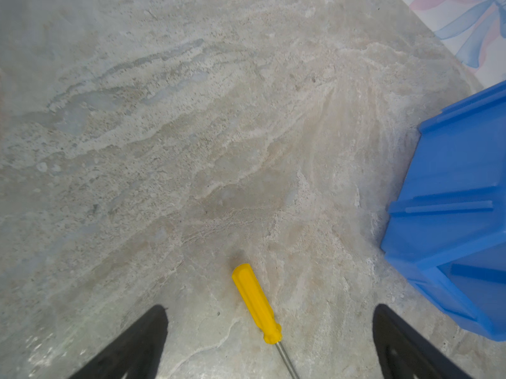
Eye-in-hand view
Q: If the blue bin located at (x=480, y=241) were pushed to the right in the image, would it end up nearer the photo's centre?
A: no
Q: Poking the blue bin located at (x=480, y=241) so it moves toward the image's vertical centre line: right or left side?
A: right
